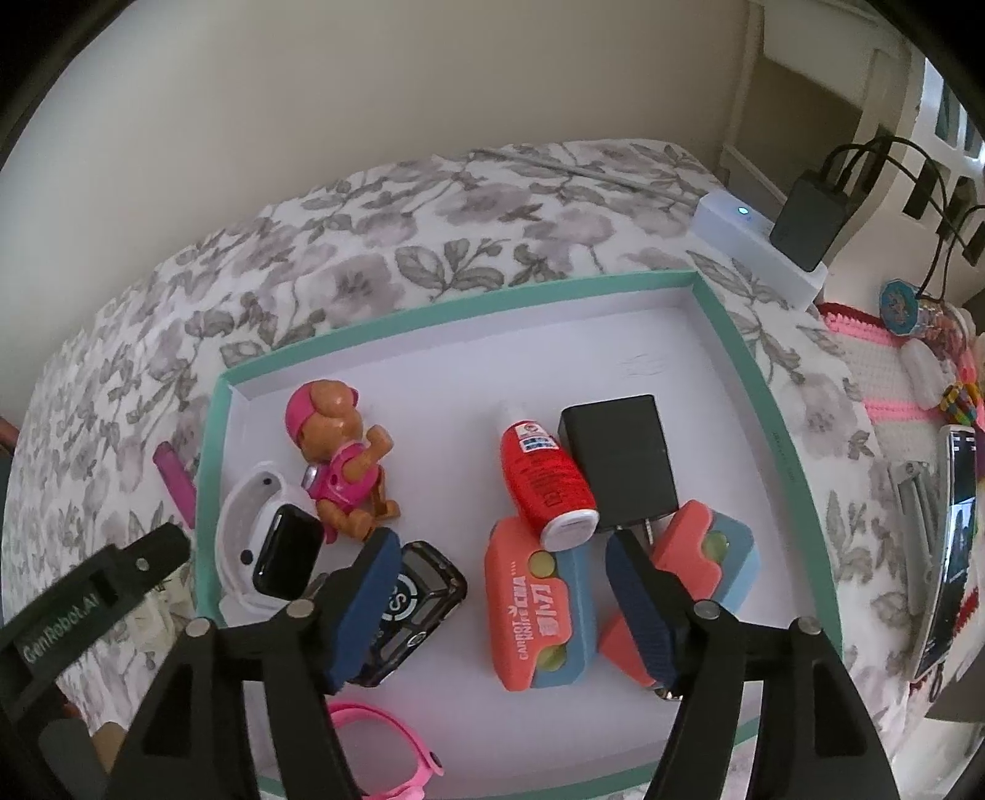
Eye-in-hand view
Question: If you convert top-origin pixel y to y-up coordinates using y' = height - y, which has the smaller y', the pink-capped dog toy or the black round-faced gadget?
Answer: the black round-faced gadget

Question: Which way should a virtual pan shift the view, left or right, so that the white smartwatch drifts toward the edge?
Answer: right

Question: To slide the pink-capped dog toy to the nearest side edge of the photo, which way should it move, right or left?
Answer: left

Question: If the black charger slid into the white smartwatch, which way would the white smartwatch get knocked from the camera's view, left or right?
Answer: left

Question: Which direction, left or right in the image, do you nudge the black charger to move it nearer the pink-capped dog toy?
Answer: left

